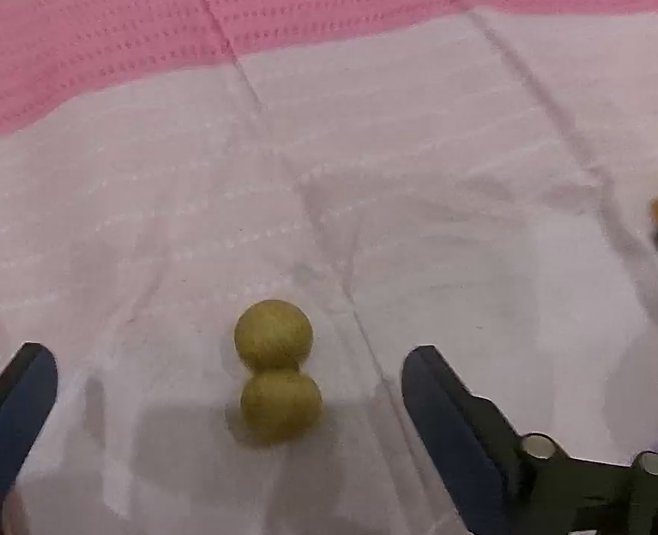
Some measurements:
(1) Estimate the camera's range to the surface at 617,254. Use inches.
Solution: 7.3
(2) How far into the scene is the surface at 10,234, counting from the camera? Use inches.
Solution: 6.6
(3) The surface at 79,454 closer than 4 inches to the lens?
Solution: no
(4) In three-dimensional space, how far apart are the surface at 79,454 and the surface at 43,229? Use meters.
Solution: 0.097
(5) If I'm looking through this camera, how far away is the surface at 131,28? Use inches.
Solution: 8.8
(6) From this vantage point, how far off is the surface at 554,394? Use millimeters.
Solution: 162
